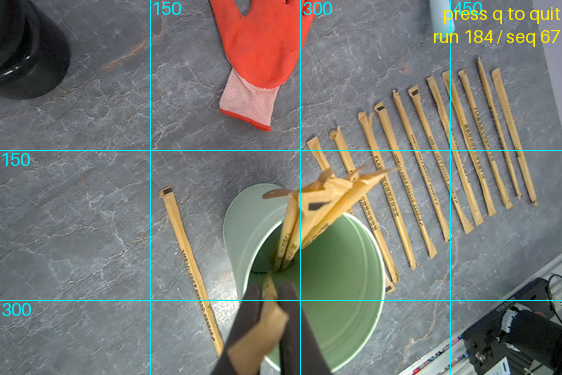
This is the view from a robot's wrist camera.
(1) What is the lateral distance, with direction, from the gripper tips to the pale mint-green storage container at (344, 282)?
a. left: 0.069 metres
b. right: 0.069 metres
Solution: b.
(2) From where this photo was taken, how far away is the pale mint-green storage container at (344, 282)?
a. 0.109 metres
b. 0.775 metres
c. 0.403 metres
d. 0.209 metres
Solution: d.
